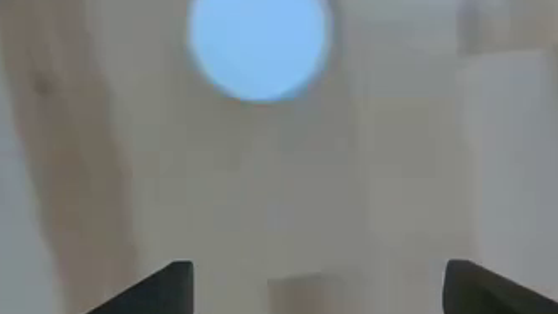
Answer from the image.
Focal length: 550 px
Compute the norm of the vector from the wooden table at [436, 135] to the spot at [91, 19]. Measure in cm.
Roughly 14.3 cm in a straight line.
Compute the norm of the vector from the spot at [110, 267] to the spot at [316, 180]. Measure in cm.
Roughly 9.7 cm in a straight line.
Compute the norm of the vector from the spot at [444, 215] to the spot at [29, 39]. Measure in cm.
Roughly 18.1 cm in a straight line.
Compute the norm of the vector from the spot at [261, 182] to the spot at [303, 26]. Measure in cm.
Roughly 9.2 cm in a straight line.
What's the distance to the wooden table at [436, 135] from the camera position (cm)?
21.9 cm from the camera.
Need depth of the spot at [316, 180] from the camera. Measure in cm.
Roughly 22.4 cm from the viewpoint.
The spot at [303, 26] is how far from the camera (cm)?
Roughly 14.4 cm.
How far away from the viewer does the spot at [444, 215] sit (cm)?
About 22.7 cm.
